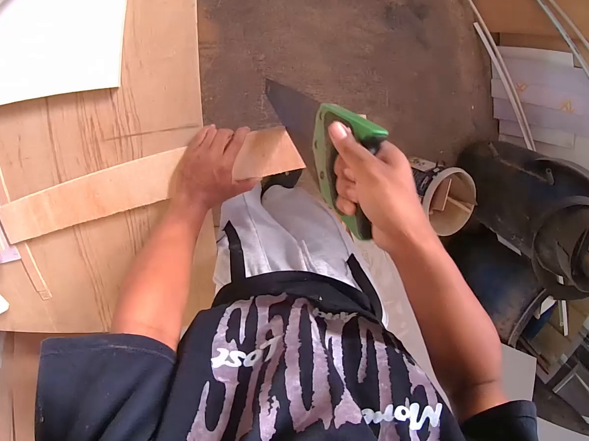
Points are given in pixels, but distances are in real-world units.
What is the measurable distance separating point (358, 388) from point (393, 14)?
153.0cm

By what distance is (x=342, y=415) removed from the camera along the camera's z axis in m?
0.182

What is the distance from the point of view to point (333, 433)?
16.8 centimetres

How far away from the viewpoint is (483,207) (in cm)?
145.3

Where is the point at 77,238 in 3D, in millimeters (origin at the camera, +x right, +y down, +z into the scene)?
(-427, 37, 488)

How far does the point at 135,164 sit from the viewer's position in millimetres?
463

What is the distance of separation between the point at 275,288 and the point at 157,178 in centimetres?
27.1

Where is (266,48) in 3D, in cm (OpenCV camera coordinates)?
(-10.4, -70.8, 110.2)

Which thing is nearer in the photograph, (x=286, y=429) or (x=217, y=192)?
(x=286, y=429)

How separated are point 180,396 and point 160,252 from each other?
18.7cm

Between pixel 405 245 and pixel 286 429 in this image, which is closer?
pixel 286 429

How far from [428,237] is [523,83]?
69.00 inches

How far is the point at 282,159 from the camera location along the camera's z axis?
1.799 ft

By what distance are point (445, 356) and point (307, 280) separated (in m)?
0.256

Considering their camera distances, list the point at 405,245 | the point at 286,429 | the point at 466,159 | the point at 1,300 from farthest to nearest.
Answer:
the point at 466,159 > the point at 1,300 > the point at 405,245 > the point at 286,429

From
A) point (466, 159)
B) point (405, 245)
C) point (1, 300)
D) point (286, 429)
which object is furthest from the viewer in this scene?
point (466, 159)

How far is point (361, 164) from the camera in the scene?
0.901 ft

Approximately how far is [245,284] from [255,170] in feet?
0.648

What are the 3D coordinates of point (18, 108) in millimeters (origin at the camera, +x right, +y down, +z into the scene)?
(-506, -211, 357)

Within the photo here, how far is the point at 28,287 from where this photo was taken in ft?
1.575

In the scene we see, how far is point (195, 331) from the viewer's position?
12.33 inches

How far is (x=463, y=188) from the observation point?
3.871ft

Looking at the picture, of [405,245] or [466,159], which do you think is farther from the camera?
[466,159]
